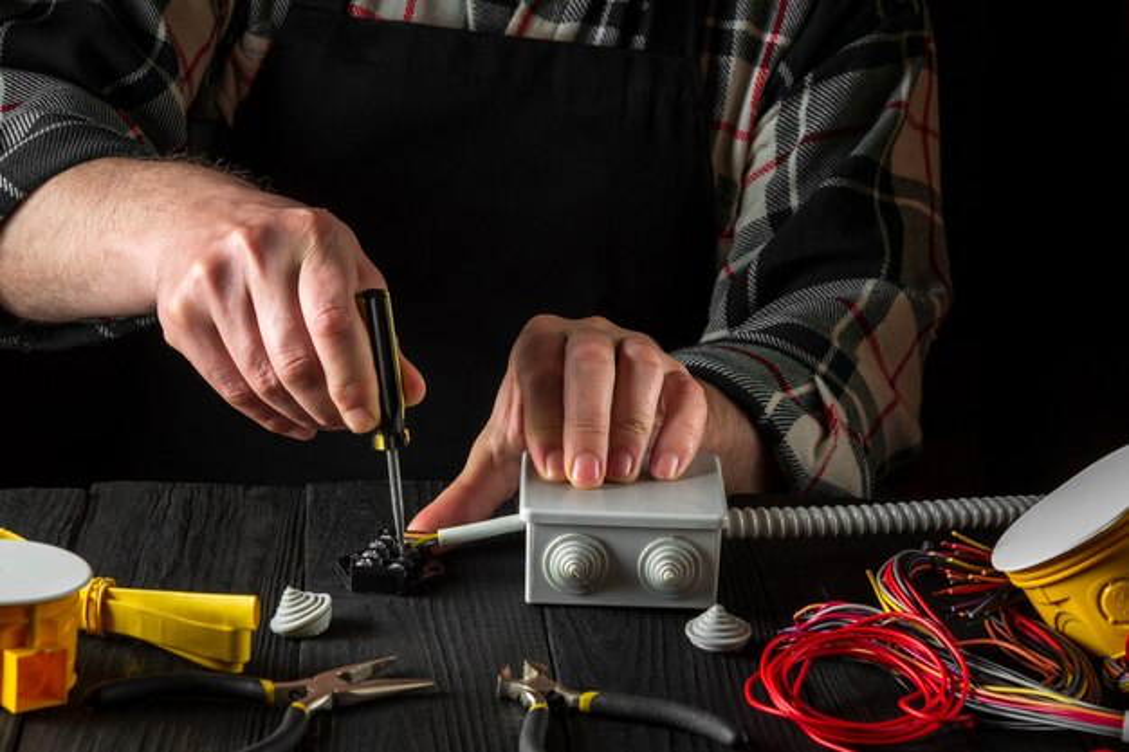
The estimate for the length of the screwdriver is 119 mm.
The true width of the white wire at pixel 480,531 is 8 mm.
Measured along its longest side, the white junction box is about 89 mm.
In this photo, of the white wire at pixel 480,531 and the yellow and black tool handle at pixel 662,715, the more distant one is the white wire.
